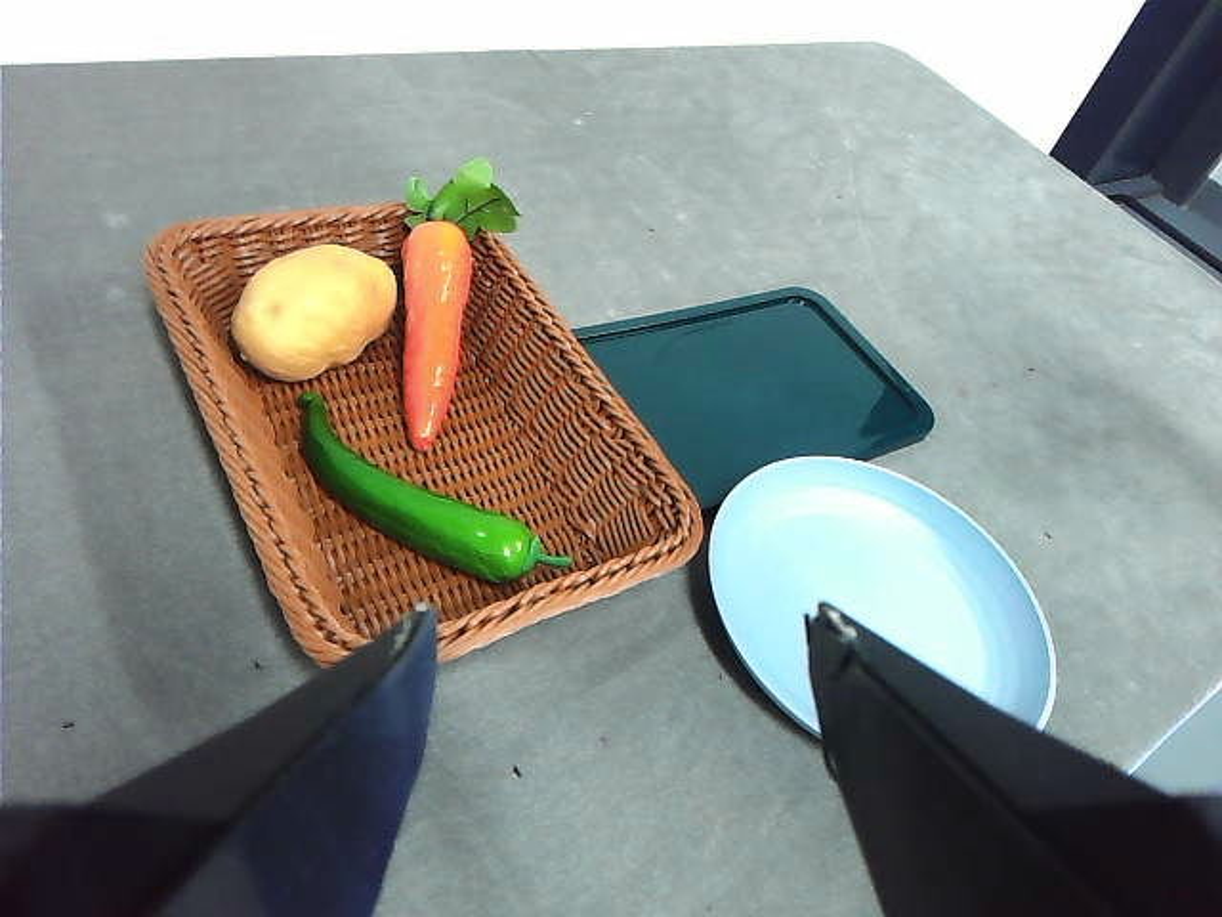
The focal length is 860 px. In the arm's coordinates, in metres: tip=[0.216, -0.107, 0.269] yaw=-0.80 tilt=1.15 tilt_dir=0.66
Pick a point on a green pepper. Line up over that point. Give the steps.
Green pepper: pixel (407, 509)
Where the gripper would land: below the image
Gap right in the image ≈ -0.057 m
Gap up in the image ≈ 0.199 m
Image right, in the arm's axes = (cos(yaw), sin(yaw)) = (cos(-0.80), sin(-0.80)) = (0.697, -0.717)
Image up, in the arm's axes = (-sin(yaw), cos(yaw)) = (0.717, 0.697)
Move = gap right × image right + gap up × image up = -0.057 × (0.697, -0.717) + 0.199 × (0.717, 0.697) = (0.103, 0.180) m
Goal = tip + move = (0.216, -0.107) + (0.103, 0.180) = (0.319, 0.073) m
Distance to move = √(0.103² + 0.180²) = 0.207 m
Lined up before the move (within 0.02 m)? 0.207 ≥ 0.02, so no
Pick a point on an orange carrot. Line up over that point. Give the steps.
Orange carrot: pixel (430, 327)
Where the gripper would land: below the image
Gap right in the image ≈ -0.065 m
Gap up in the image ≈ 0.312 m
Image right, in the arm's axes = (cos(yaw), sin(yaw)) = (cos(-0.80), sin(-0.80)) = (0.697, -0.717)
Image up, in the arm's axes = (-sin(yaw), cos(yaw)) = (0.717, 0.697)
Move = gap right × image right + gap up × image up = -0.065 × (0.697, -0.717) + 0.312 × (0.717, 0.697) = (0.178, 0.264) m
Goal = tip + move = (0.216, -0.107) + (0.178, 0.264) = (0.394, 0.157) m
Distance to move = √(0.178² + 0.264²) = 0.318 m
Lined up before the move (within 0.02 m)? 0.318 ≥ 0.02, so no
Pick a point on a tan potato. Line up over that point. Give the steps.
Tan potato: pixel (312, 308)
Where the gripper would land: below the image
Gap right in the image ≈ -0.122 m
Gap up in the image ≈ 0.296 m
Image right, in the arm's axes = (cos(yaw), sin(yaw)) = (cos(-0.80), sin(-0.80)) = (0.697, -0.717)
Image up, in the arm's axes = (-sin(yaw), cos(yaw)) = (0.717, 0.697)
Move = gap right × image right + gap up × image up = -0.122 × (0.697, -0.717) + 0.296 × (0.717, 0.697) = (0.127, 0.294) m
Goal = tip + move = (0.216, -0.107) + (0.127, 0.294) = (0.343, 0.187) m
Distance to move = √(0.127² + 0.294²) = 0.320 m
Lined up before the move (within 0.02 m)? 0.320 ≥ 0.02, so no
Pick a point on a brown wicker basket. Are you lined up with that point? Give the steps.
Brown wicker basket: pixel (594, 409)
Where the gripper would land: below the image
Gap right in the image ≈ 0.028 m
Gap up in the image ≈ 0.267 m
Image right, in the arm's axes = (cos(yaw), sin(yaw)) = (cos(-0.80), sin(-0.80)) = (0.697, -0.717)
Image up, in the arm's axes = (-sin(yaw), cos(yaw)) = (0.717, 0.697)
Move = gap right × image right + gap up × image up = 0.028 × (0.697, -0.717) + 0.267 × (0.717, 0.697) = (0.211, 0.166) m
Goal = tip + move = (0.216, -0.107) + (0.211, 0.166) = (0.427, 0.059) m
Distance to move = √(0.211² + 0.166²) = 0.268 m
Lined up (within 0.02 m)? 0.268 ≥ 0.02, so no
